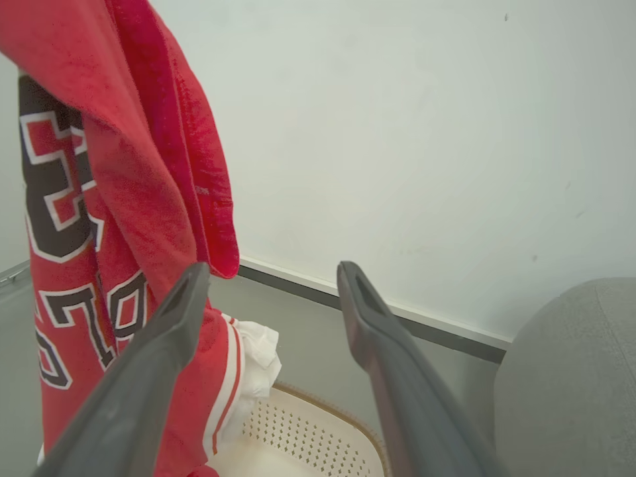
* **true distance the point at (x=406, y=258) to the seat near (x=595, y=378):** 35.0 centimeters
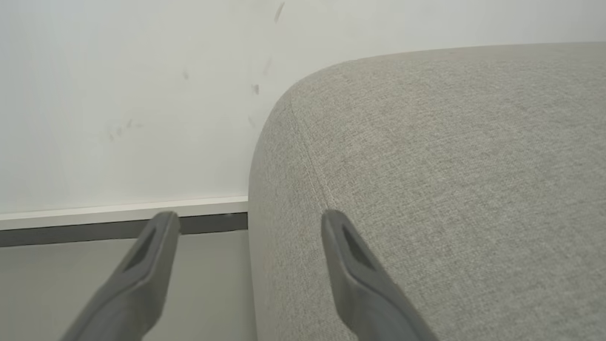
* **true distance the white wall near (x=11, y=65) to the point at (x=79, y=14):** 11.2 centimeters
